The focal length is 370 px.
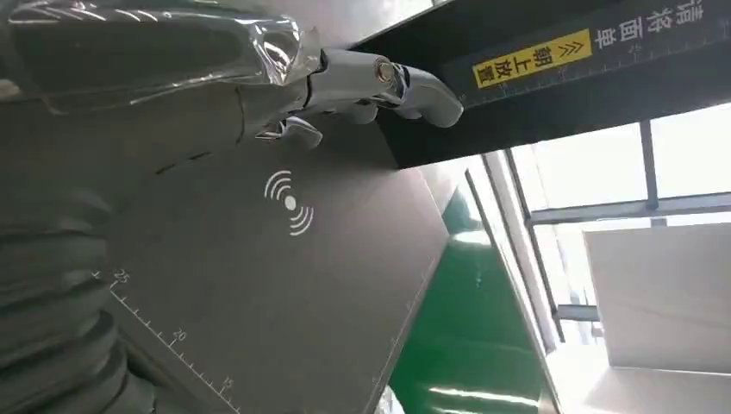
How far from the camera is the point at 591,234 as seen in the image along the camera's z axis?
2782mm

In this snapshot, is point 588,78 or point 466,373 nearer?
point 588,78

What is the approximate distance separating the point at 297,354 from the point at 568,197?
306.4 centimetres

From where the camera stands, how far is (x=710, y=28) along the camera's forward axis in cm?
24.8

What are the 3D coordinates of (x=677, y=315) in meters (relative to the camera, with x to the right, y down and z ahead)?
(2.304, 0.801, 2.752)

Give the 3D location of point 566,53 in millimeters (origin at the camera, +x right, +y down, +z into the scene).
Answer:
(158, -126, 296)

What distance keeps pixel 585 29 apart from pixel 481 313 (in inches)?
22.35

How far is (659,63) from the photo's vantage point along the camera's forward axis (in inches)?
10.68

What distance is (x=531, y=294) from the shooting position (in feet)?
12.274

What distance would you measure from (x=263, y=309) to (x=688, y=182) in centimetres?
288.4

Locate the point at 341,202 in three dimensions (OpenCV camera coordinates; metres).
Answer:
(-0.030, -0.007, 0.368)

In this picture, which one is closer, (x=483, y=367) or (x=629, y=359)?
(x=483, y=367)

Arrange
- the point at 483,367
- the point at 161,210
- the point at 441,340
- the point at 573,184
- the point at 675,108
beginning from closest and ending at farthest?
1. the point at 161,210
2. the point at 675,108
3. the point at 441,340
4. the point at 483,367
5. the point at 573,184

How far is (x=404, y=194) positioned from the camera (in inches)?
18.63

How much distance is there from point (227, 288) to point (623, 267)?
326.6 centimetres

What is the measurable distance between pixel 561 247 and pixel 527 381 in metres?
2.737

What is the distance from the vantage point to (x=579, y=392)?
3.265m

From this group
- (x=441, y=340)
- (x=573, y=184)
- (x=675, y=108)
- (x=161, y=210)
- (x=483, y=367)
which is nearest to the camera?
(x=161, y=210)

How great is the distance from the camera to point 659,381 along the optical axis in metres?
2.999

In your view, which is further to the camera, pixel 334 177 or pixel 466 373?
pixel 466 373

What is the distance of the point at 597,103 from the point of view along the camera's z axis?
1.004 ft

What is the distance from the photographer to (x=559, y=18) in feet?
0.932

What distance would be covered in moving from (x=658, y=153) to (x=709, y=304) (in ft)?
3.994
